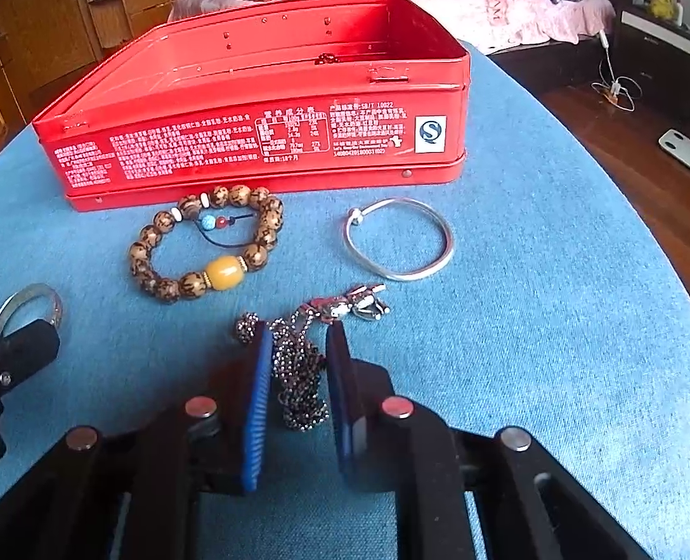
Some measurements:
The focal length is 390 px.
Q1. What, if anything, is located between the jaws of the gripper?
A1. A dark metallic chain

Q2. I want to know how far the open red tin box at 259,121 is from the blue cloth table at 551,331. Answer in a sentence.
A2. The distance of the open red tin box at 259,121 from the blue cloth table at 551,331 is about 0.16 m.

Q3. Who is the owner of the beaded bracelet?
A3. The photo does not show who owns the bracelet.

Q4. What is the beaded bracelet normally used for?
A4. Wearing on the wrist

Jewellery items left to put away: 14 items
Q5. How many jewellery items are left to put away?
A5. There are 14 items left to put away.

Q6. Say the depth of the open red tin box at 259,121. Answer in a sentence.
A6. The camera depth at the open red tin box at 259,121 is 0.17 m.

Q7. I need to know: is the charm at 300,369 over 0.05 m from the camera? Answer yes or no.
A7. yes

